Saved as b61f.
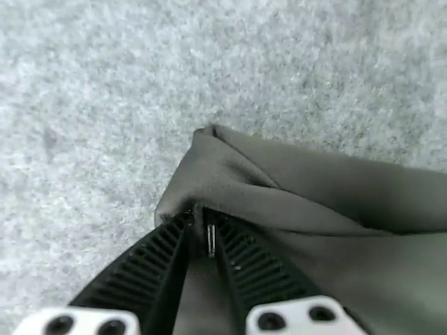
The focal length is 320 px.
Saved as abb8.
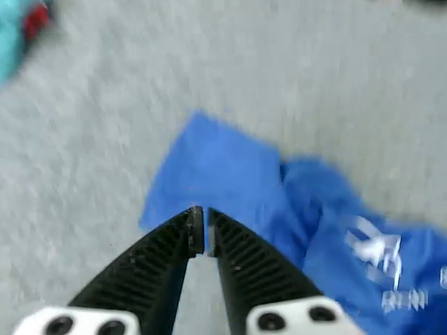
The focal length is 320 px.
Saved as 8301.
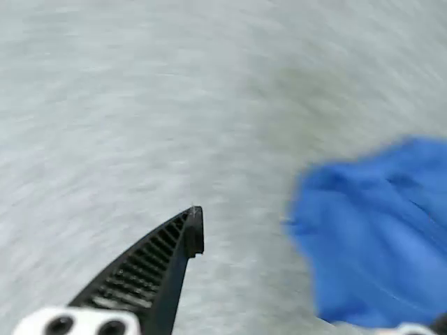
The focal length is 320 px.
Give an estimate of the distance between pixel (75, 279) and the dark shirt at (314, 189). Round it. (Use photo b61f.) about 11 cm
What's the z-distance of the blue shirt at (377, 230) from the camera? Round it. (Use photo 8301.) about 31 cm
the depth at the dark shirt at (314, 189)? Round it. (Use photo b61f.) about 12 cm
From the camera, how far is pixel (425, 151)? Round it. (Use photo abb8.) about 35 cm
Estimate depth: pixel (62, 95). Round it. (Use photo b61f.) about 13 cm
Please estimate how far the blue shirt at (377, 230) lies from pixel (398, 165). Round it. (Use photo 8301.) about 7 cm
